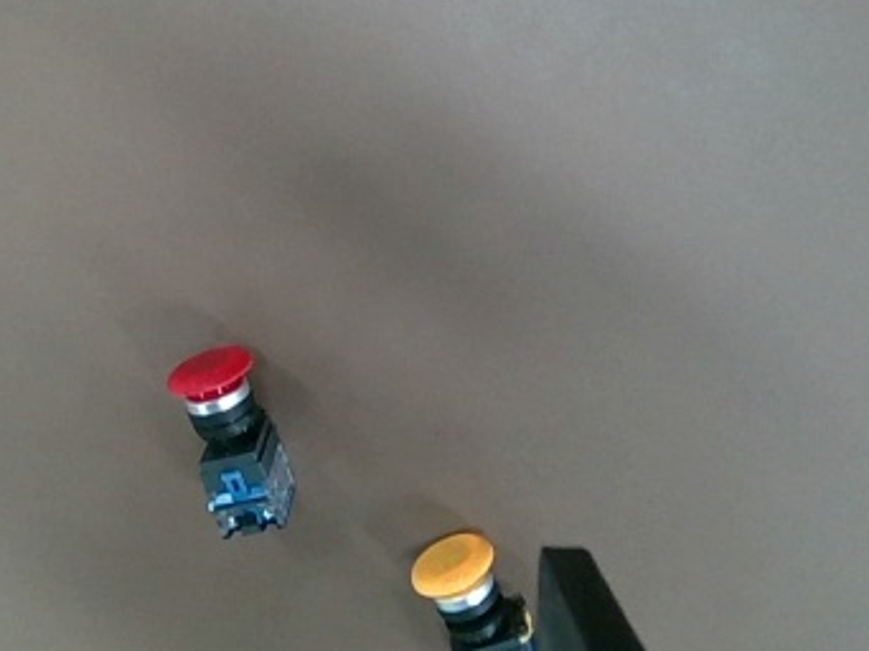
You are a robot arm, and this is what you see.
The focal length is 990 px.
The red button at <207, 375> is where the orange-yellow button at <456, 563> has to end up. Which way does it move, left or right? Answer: left
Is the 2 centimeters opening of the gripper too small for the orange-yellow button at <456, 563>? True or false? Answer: true
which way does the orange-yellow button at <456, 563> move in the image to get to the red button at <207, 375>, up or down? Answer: up
